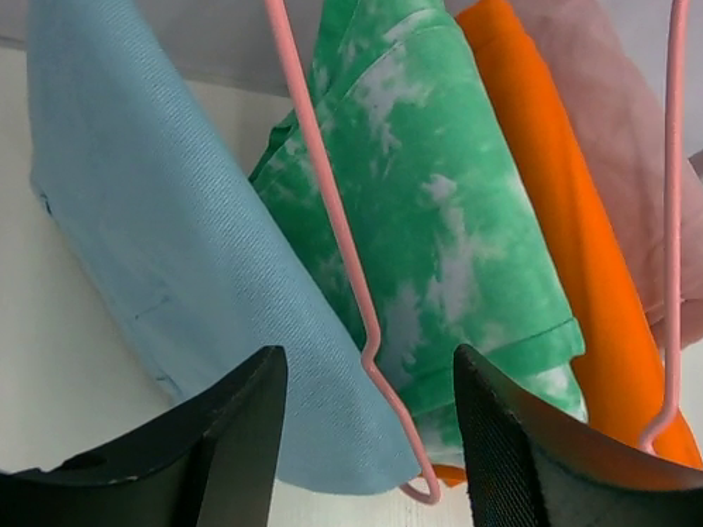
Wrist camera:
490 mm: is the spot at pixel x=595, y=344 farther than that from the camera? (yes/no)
No

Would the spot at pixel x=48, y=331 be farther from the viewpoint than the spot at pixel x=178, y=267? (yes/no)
Yes

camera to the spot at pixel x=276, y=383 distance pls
Around 134 mm

